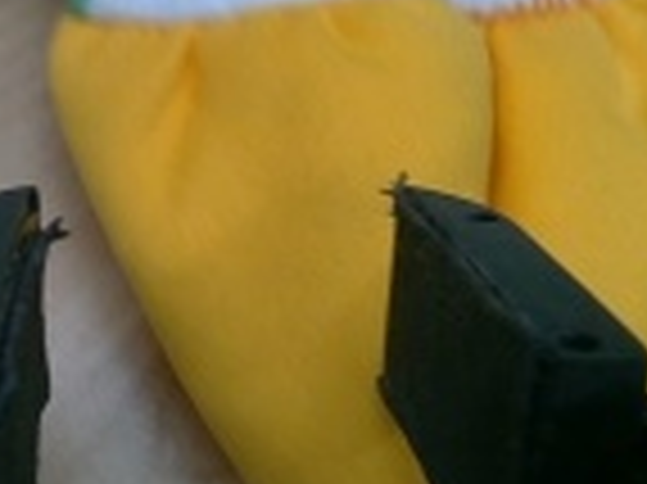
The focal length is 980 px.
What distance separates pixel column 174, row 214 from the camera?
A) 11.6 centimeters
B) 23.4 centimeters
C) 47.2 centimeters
A
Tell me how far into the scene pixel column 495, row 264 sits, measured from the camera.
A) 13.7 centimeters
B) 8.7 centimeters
B
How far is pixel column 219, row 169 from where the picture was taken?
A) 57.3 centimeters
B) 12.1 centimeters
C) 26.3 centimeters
B
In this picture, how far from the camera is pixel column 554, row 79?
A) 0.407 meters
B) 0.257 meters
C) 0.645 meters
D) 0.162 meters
D
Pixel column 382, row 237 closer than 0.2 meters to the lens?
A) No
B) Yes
B
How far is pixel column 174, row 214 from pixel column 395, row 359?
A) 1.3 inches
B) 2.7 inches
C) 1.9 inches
A
